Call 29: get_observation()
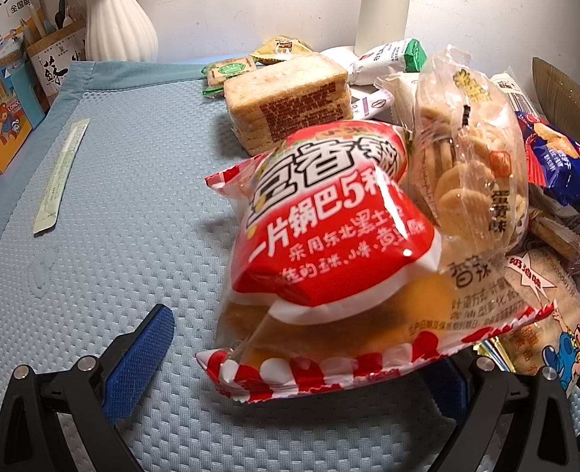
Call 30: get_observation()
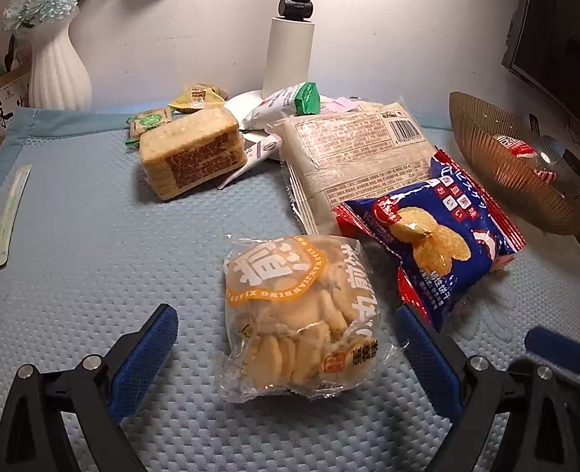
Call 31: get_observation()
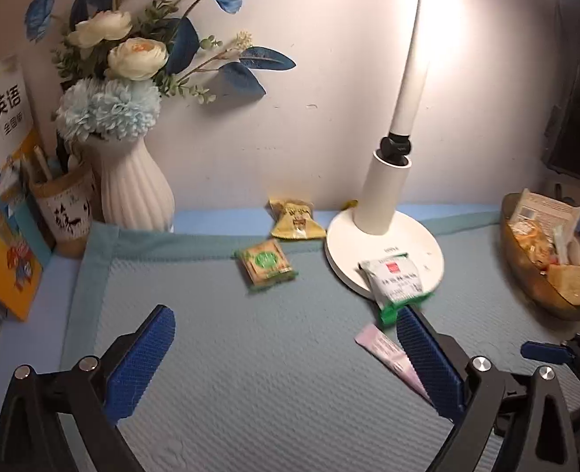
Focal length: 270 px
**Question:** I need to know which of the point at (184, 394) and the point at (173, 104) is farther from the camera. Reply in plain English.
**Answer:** Probably the point at (173, 104).

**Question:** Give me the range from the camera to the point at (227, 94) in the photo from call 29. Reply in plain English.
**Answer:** Approximately 14.8 centimetres.

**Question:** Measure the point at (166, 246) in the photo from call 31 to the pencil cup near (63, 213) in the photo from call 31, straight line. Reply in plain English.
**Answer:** About 14.7 centimetres.

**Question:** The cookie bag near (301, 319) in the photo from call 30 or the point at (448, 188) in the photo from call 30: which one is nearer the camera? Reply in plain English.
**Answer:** It looks like the cookie bag near (301, 319) in the photo from call 30 is nearer.

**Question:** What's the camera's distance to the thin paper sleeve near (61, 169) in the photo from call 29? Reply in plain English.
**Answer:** The depth is 15.5 centimetres.

